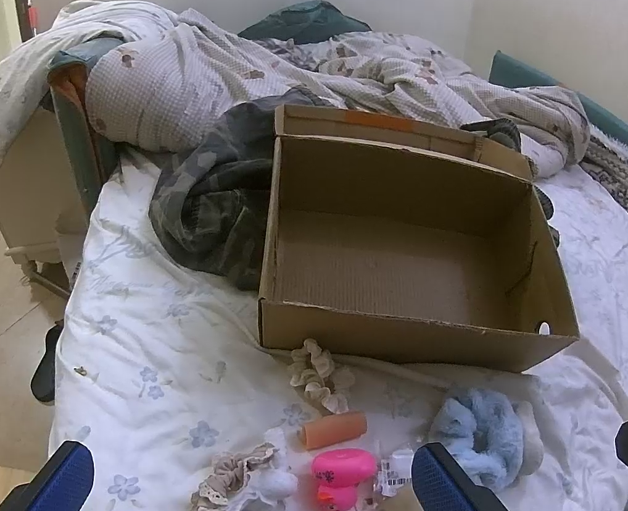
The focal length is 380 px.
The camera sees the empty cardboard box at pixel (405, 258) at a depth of 416 mm.
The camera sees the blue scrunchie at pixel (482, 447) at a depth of 262 mm.
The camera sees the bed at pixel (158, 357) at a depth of 301 mm.
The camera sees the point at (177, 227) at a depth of 371 mm.
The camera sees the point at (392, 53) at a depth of 1068 mm.
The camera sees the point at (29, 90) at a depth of 558 mm.
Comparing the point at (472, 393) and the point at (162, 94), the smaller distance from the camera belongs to the point at (472, 393).
